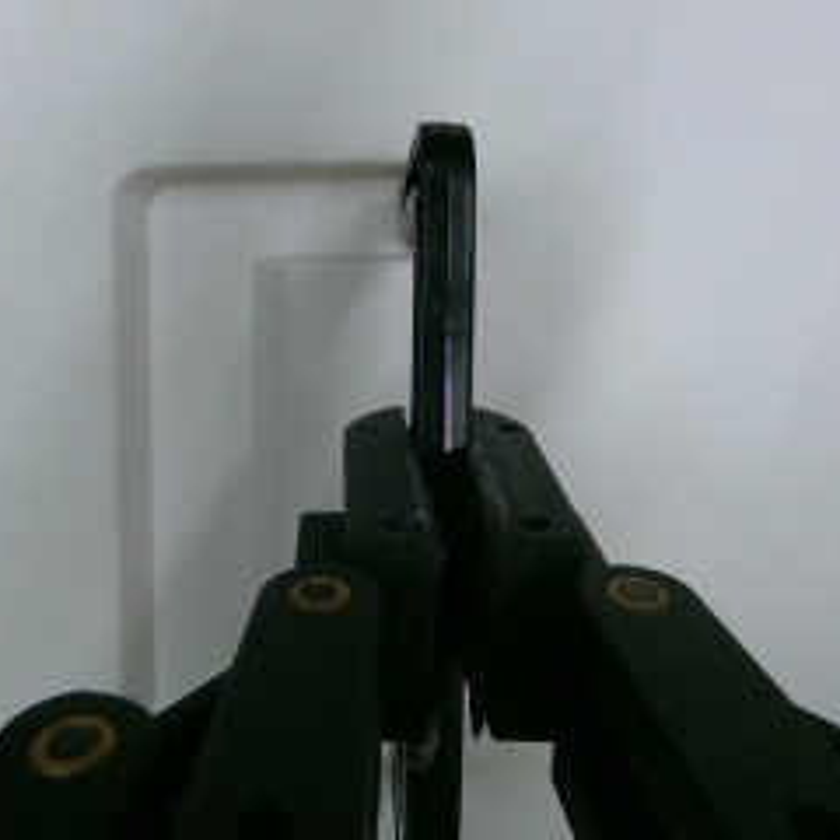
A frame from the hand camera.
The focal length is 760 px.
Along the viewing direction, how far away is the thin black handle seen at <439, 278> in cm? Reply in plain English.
The camera's distance to the thin black handle seen at <439, 278> comes out to 9.4cm.
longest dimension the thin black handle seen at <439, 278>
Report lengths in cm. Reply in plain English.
Measured along its longest side, the thin black handle seen at <439, 278> is about 4.2cm.
